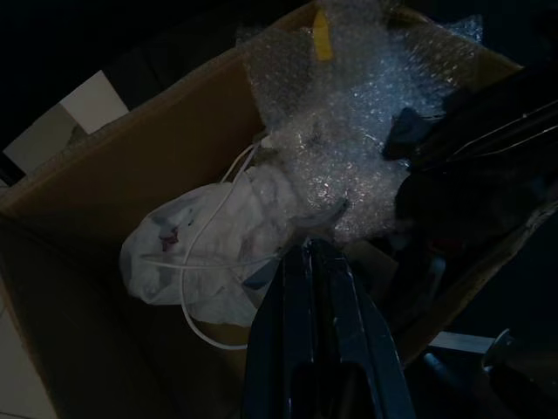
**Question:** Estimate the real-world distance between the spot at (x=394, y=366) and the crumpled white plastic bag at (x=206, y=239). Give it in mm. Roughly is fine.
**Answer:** 317mm

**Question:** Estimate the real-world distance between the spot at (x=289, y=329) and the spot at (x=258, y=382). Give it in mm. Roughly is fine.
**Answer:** 12mm

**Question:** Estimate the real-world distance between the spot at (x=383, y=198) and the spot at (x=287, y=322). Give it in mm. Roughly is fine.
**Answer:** 239mm

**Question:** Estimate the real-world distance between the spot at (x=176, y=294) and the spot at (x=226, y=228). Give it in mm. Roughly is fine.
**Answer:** 86mm

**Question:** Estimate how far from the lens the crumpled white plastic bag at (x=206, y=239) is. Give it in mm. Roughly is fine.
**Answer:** 368mm

